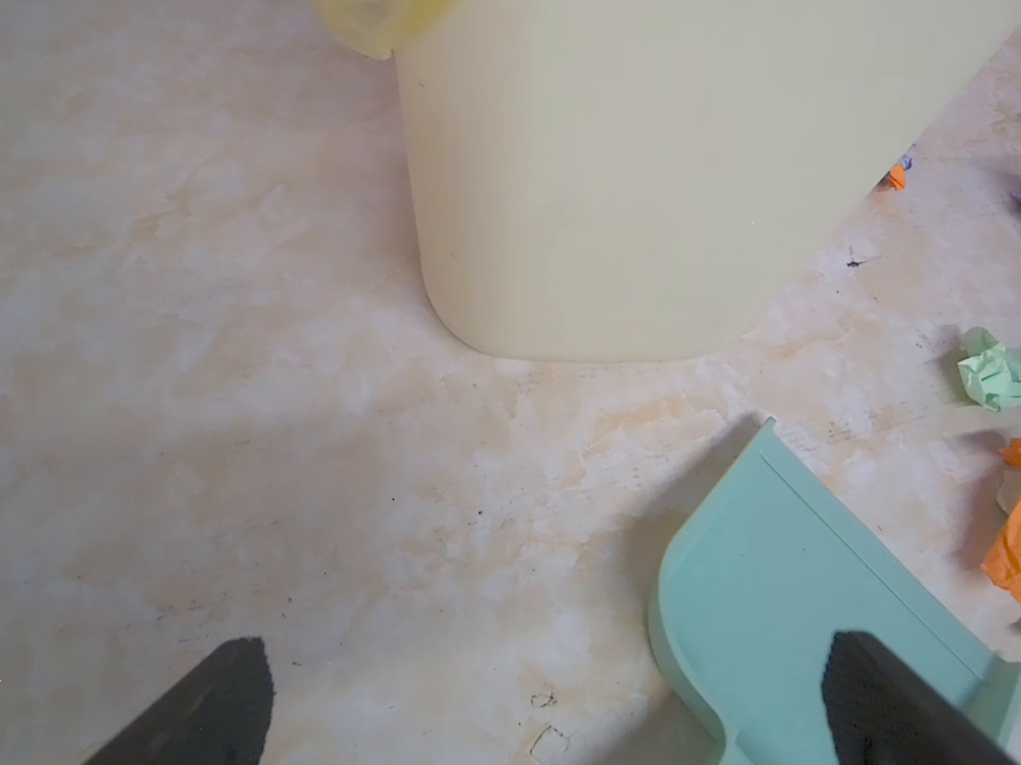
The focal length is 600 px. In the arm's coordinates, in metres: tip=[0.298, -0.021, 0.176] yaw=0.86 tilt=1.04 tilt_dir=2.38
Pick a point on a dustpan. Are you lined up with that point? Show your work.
Dustpan: pixel (789, 582)
Where the gripper would land if it went straight down: (493, 723)
Gap right in the image ≈ 0.134 m
Gap up in the image ≈ 0.052 m
Image right, in the arm's axes = (cos(yaw), sin(yaw)) = (cos(0.86), sin(0.86)) = (0.652, 0.758)
Image up, in the arm's axes = (-sin(yaw), cos(yaw)) = (-0.758, 0.652)
Move = gap right × image right + gap up × image up = 0.134 × (0.652, 0.758) + 0.052 × (-0.758, 0.652) = (0.048, 0.135) m
Goal = tip + move = (0.298, -0.021) + (0.048, 0.135) = (0.346, 0.114) m
Length of the move = √(0.048² + 0.135²) = 0.143 m
Lined up (within 0.02 m)? 0.143 ≥ 0.02, so no
